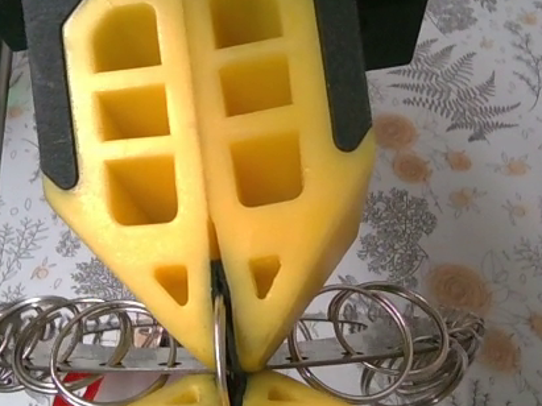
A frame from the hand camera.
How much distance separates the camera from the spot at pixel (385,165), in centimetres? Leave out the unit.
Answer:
41.4
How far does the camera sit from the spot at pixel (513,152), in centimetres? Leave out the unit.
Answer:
42.8
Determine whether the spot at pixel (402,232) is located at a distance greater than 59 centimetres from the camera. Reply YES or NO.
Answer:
NO
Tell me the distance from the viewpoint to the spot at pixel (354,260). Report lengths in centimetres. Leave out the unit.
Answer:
36.0
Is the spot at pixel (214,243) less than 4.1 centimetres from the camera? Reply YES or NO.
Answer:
NO
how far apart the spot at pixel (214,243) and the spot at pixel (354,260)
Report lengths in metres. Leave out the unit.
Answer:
0.292
